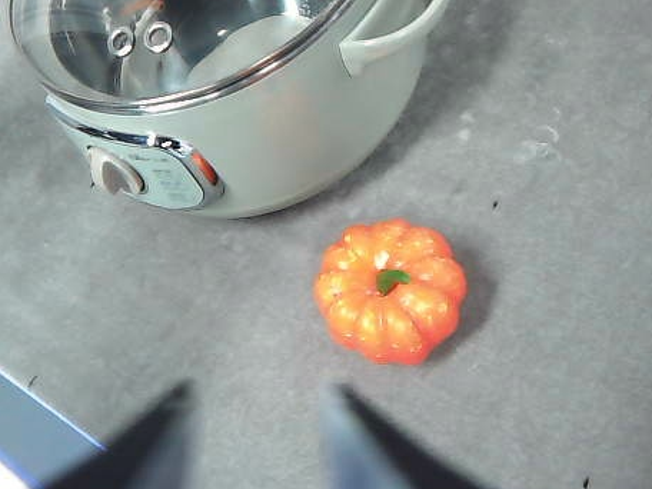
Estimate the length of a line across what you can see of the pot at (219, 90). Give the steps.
Physical size ≈ 23.2 cm
Edges: (39, 73), (418, 73)
Apparent size = 418 - 39 = 379 px
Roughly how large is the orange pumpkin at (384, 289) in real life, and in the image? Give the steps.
Physical size ≈ 7.8 cm
Edges: (322, 268), (458, 314)
Apparent size = sqrt((458 - 322)^2 + (314 - 268)^2) = 144 px
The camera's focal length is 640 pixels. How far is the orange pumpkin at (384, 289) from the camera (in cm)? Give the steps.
Depth = focal length * physical size / apparent size = 640 * 7.8 / 144 = 34.7 cm
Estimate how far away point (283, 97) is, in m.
0.335
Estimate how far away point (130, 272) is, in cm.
46.1
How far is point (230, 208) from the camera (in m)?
0.407
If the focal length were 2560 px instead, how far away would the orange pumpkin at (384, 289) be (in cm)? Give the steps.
Depth = focal length * physical size / apparent size = 2560 * 7.8 / 144 = 138.7 cm
